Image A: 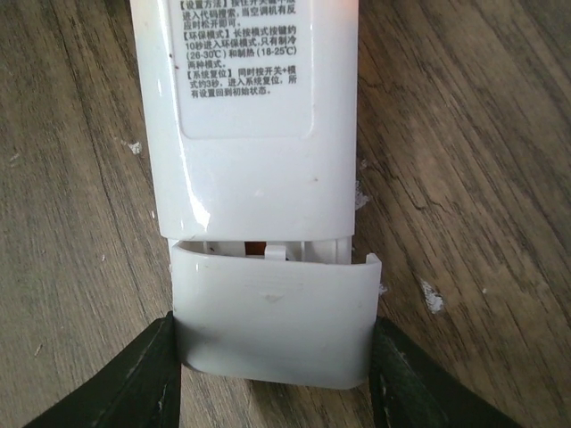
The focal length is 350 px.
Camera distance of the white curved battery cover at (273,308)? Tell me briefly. Roughly 3.4 in.
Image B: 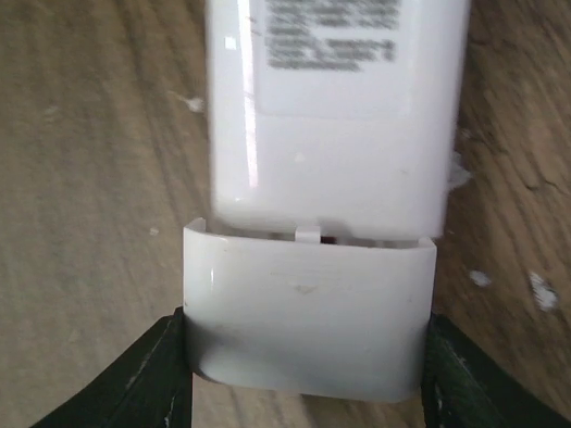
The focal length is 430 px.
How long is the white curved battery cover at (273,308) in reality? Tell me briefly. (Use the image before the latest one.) Maybe 2.0 in.
